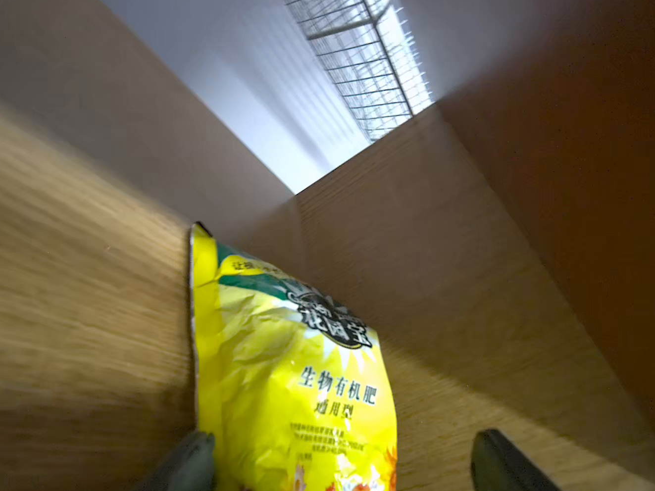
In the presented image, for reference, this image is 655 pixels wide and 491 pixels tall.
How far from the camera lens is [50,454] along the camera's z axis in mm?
76

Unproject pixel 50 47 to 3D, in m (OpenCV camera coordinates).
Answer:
(-0.104, -0.069, 0.131)

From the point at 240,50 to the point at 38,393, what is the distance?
42.8 centimetres

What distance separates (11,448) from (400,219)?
0.193 m

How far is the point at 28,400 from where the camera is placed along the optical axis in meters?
0.077

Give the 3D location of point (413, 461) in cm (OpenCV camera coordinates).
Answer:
(4.5, 10.6, 16.9)

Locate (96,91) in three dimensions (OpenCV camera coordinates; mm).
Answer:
(-94, -59, 141)

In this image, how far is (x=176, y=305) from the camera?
0.413 ft

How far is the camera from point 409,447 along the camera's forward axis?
17.2cm

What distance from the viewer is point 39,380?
0.263 ft

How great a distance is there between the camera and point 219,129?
219 millimetres

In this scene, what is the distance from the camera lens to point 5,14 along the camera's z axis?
0.394 feet

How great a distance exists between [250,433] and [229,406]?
0.011m

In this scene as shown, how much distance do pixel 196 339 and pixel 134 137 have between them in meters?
0.090

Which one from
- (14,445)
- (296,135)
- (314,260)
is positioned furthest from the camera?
(296,135)

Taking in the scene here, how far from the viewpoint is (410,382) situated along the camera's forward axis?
0.182 metres

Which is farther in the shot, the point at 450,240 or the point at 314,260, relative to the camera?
the point at 314,260

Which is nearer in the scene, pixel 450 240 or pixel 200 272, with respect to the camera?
pixel 200 272

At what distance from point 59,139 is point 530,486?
163 mm

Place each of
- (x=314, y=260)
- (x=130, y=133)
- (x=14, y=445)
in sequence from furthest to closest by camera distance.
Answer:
(x=314, y=260) > (x=130, y=133) > (x=14, y=445)

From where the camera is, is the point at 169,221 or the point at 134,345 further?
the point at 169,221

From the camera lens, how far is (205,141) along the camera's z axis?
198 millimetres

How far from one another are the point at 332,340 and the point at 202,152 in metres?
0.129
